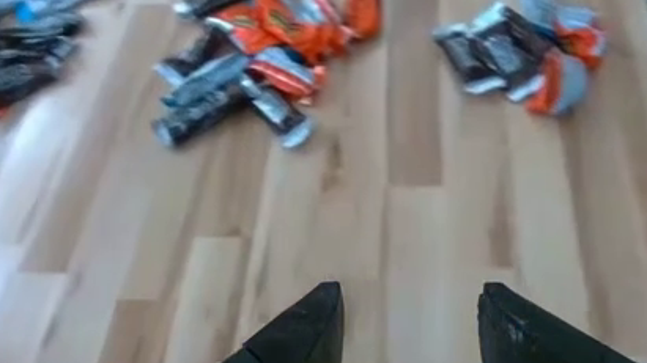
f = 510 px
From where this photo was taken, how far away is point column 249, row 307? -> 33.6 cm
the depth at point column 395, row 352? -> 30.3 cm
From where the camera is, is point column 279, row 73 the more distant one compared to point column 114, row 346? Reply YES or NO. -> YES
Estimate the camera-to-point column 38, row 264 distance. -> 38.1 cm
